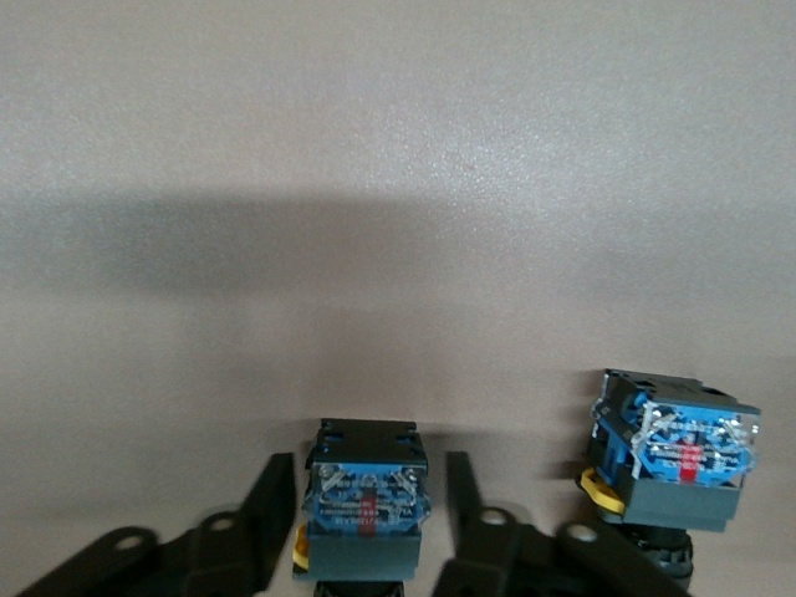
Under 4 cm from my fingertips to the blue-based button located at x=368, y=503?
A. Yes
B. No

A

